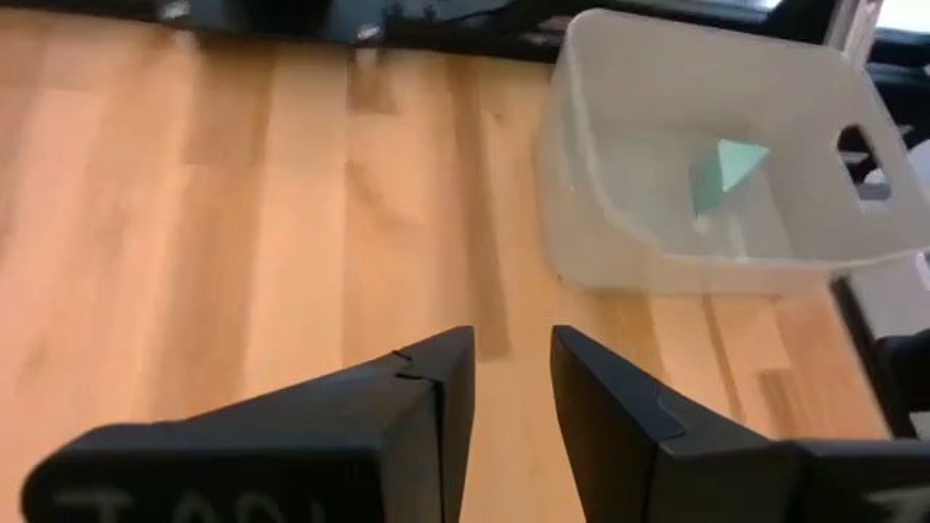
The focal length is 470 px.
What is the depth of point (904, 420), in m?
0.280
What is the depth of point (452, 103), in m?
0.307
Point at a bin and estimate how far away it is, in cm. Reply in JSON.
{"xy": [666, 86], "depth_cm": 29.6}
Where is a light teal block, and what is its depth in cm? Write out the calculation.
Pixel: (728, 166)
Edges: (693, 199), (747, 144)
Size in the image = sqrt((747 - 693)^2 + (199 - 144)^2) = 77 px
Real size: about 4.7 cm
Depth = focal length * real size / size in the image = 470 * 4.7 / 77 = 28.7 cm
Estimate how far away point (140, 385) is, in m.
0.204
